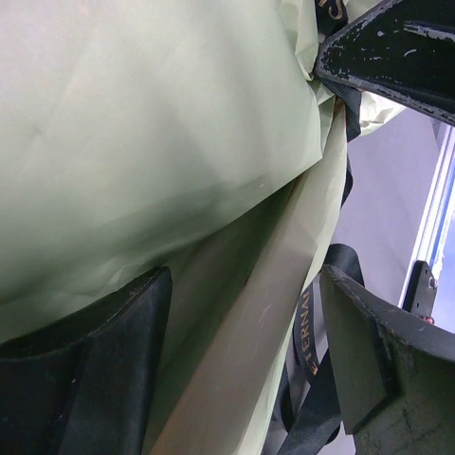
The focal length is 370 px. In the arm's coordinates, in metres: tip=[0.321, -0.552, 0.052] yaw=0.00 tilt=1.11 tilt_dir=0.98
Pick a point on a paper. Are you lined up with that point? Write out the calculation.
Paper: pixel (103, 142)
Going straight down, the gripper lands at: (243, 275)
Error right in the image ~ -0.056 m
Error up in the image ~ 0.046 m
Image right, in the arm's axes = (cos(yaw), sin(yaw)) = (cos(0.00), sin(0.00)) = (1.000, 0.000)
Image up, in the arm's axes = (-sin(yaw), cos(yaw)) = (0.000, 1.000)
Move = error right * image right + error up * image up = -0.056 * (1.000, 0.000) + 0.046 * (0.000, 1.000) = (-0.056, 0.046) m
Goal = tip + move = (0.321, -0.552) + (-0.056, 0.046) = (0.265, -0.506) m
Length of the move = sqrt((-0.056)**2 + 0.046**2) = 0.072 m
Lined up (within 0.02 m)? 0.072 >= 0.02, so no
